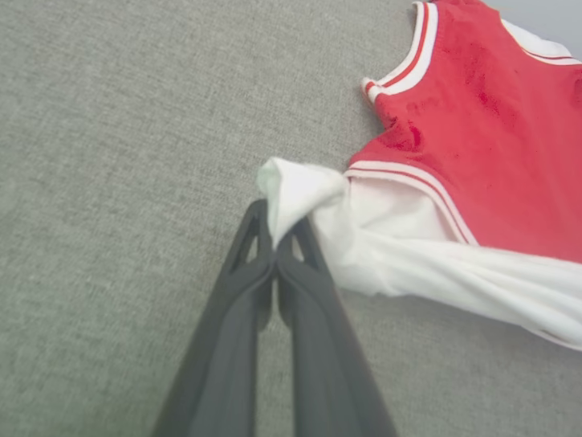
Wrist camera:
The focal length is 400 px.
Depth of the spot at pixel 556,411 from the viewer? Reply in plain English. Roughly 188 millimeters.
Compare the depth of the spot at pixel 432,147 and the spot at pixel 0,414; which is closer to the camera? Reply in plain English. The spot at pixel 0,414 is closer.
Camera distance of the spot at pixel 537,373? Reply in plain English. The camera is 190 millimeters from the spot at pixel 537,373.
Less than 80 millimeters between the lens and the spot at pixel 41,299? No
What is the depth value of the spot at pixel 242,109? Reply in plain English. Roughly 178 millimeters from the viewpoint.
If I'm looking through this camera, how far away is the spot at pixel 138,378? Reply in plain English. Estimated at 125 millimeters.
